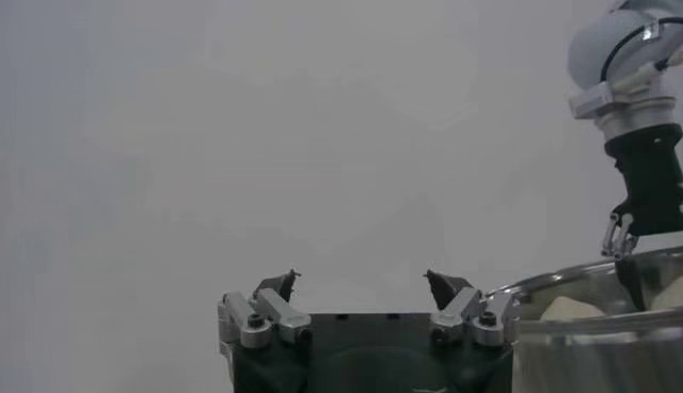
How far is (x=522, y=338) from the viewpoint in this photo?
0.282 metres

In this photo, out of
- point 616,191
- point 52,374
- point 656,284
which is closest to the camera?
point 656,284

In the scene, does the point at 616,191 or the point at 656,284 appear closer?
the point at 656,284

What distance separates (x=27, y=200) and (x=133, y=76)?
0.959 feet

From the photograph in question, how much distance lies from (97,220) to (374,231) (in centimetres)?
51.0

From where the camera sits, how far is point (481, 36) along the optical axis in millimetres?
739

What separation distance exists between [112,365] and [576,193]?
3.082 feet

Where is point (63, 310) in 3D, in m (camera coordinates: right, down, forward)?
(-0.497, 0.199, 0.616)

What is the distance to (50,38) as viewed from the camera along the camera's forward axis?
25.78 inches

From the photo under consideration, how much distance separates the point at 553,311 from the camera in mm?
406

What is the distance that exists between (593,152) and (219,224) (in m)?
0.771

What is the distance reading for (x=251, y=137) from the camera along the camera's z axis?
67.5 cm

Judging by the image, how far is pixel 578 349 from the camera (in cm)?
24.7

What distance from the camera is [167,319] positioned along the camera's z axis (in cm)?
62.9

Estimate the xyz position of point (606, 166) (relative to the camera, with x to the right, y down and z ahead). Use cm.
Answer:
(54.7, -6.6, 72.1)

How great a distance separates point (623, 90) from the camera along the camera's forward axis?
366 mm

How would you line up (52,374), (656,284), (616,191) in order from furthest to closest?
(616,191) > (52,374) > (656,284)

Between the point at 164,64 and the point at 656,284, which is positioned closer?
the point at 656,284

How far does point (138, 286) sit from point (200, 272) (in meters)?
0.112

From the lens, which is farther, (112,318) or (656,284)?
(112,318)

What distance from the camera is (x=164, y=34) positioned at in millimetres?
679

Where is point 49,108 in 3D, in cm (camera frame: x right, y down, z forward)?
(-54.5, -16.6, 64.5)

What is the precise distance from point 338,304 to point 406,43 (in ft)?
1.775
